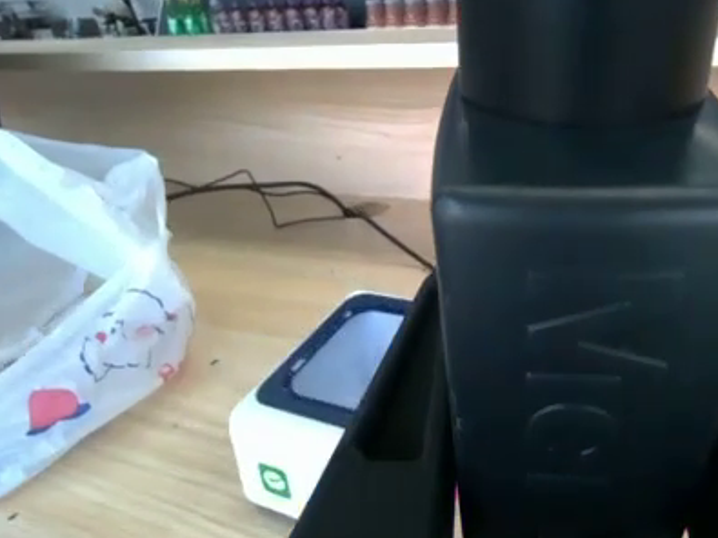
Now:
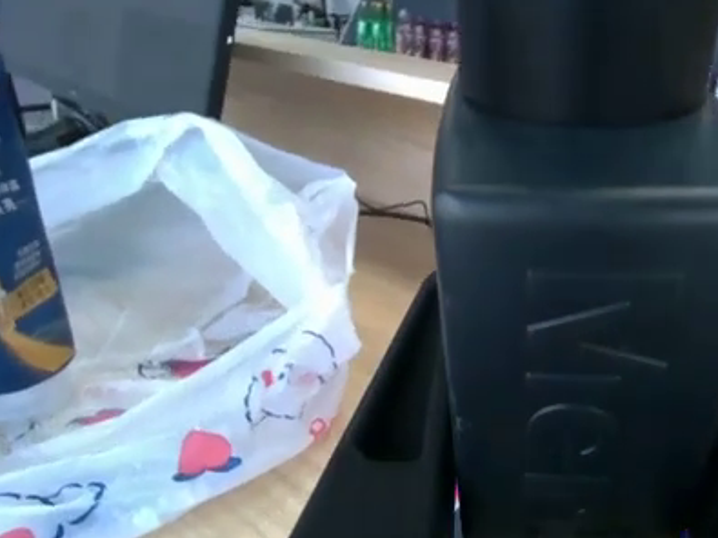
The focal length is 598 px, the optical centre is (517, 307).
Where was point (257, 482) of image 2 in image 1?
[113, 425]
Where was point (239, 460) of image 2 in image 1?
[87, 406]
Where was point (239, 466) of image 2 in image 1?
[89, 410]
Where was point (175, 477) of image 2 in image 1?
[28, 432]
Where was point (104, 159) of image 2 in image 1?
out of view
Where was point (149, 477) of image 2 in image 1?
[4, 440]
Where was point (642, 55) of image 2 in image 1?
on the gripper
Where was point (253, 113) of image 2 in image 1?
[58, 128]
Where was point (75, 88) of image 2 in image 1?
out of view
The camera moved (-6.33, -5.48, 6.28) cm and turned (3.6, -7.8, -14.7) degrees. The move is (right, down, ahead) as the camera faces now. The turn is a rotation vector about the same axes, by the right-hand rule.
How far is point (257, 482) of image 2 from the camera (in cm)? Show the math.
Match in image 1: (113, 425)
Lens distortion: small
Without the rotation = (113, 425) rotated by (-3.6, 7.8, 14.7) degrees = (199, 364)
Disparity in y = 364 - 482 = -118 px
Pixels from centre = 364 - 307 = 57 px
Depth = (focal length × move down - pixels from centre × move ahead) / disparity = (598 × (-5.48) - 57 × 6.28) / (-118) = (-3277.04 - 357.96) / (-118) = -3635 / (-118) = 30.8 cm
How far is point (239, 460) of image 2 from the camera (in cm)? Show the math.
Match in image 1: (87, 406)
Lens distortion: small
Without the rotation = (87, 406) rotated by (-3.6, 7.8, 14.7) degrees = (183, 340)
Disparity in y = 340 - 460 = -120 px
Pixels from centre = 340 - 307 = 33 px
Depth = (focal length × move down - pixels from centre × move ahead) / disparity = (598 × (-5.48) - 33 × 6.28) / (-120) = (-3277.04 - 207.24) / (-120) = -3484.28 / (-120) = 29.0 cm
